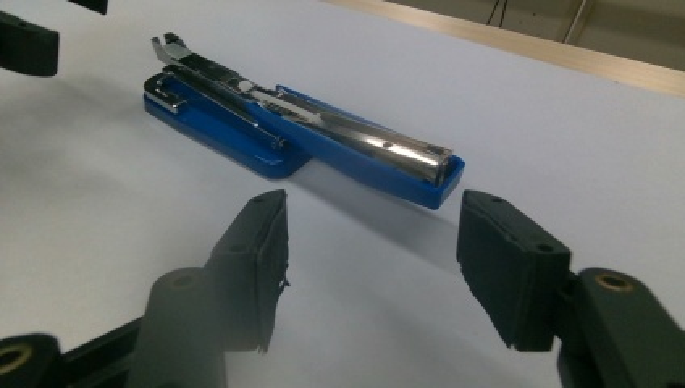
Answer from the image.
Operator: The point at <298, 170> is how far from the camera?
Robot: 196 mm
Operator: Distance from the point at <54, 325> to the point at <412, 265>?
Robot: 145 mm
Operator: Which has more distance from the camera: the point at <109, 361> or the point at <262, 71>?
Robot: the point at <262, 71>
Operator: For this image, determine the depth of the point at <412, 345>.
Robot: 129 mm
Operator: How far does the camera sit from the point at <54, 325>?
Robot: 136 mm
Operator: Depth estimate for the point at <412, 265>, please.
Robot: 152 mm
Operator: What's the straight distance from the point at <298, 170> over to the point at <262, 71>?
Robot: 120 mm
